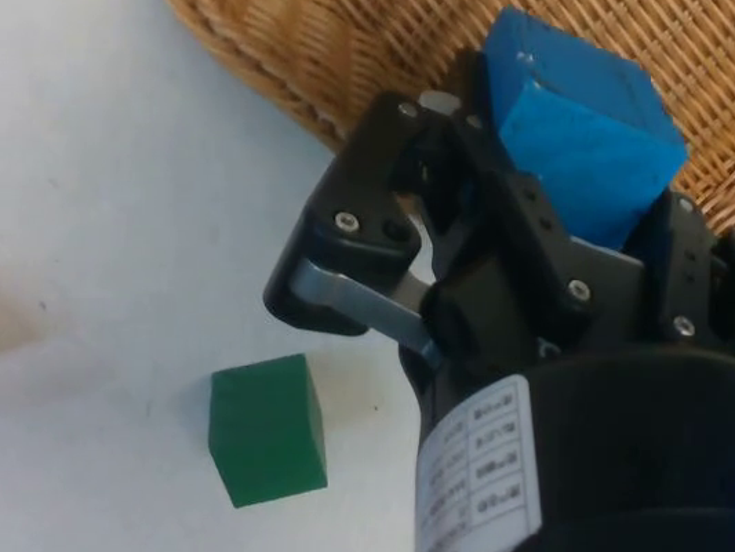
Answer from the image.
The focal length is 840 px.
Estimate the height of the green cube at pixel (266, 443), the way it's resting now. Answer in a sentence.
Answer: It's 5 cm tall.
